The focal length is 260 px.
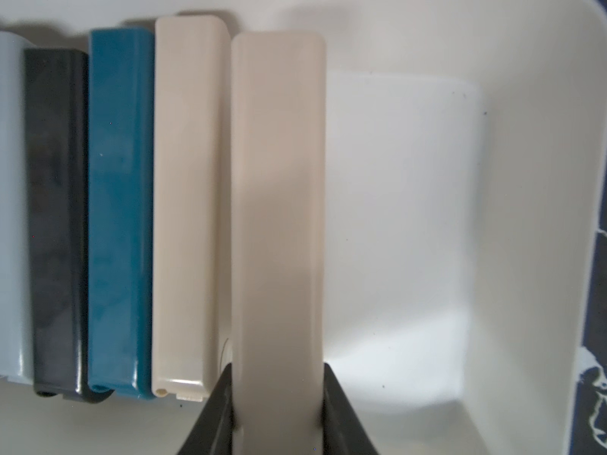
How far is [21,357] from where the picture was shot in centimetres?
9.5

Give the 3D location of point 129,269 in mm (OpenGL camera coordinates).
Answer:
(-66, -15, -90)

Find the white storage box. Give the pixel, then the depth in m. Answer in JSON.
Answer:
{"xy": [420, 196], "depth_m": 0.128}

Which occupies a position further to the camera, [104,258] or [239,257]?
[104,258]

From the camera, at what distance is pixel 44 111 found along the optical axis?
0.294 ft

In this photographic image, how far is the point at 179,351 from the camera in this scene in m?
0.092

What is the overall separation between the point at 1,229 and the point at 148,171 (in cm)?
6.5

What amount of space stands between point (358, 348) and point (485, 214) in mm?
84

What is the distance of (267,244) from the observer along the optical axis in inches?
2.59

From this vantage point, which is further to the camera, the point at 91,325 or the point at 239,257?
the point at 91,325

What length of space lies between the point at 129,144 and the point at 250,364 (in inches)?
3.27

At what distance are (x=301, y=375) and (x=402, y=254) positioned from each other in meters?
0.081

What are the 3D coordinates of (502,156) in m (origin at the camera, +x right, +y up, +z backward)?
(0.086, 0.029, -0.119)

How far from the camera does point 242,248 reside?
65 mm

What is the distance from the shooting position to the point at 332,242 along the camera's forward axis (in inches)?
5.05

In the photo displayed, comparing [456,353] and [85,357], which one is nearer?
[85,357]

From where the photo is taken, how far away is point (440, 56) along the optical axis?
0.116 meters

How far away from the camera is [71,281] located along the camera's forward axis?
0.301 ft
